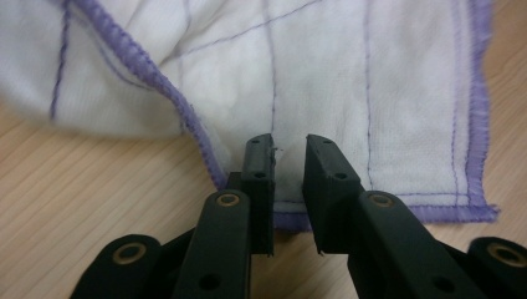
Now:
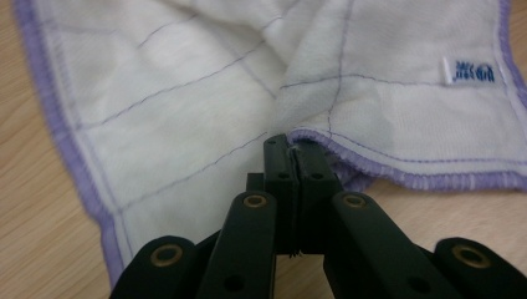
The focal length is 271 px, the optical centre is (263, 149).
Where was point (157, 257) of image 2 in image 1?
on the gripper
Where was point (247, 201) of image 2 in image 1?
on the gripper
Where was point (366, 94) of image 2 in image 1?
hidden
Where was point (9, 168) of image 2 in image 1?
out of view
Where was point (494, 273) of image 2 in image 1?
on the gripper
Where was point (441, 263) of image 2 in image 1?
on the gripper
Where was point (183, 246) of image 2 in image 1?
on the gripper
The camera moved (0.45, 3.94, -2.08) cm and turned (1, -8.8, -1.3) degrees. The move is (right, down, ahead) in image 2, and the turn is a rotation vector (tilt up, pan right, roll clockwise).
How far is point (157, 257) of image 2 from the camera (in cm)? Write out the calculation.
In image 1: it moves with the camera, so can't triangulate
Depth by eye ≈ 5.7 cm
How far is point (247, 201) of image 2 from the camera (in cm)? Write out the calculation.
In image 1: it moves with the camera, so can't triangulate
Depth by eye ≈ 7.2 cm
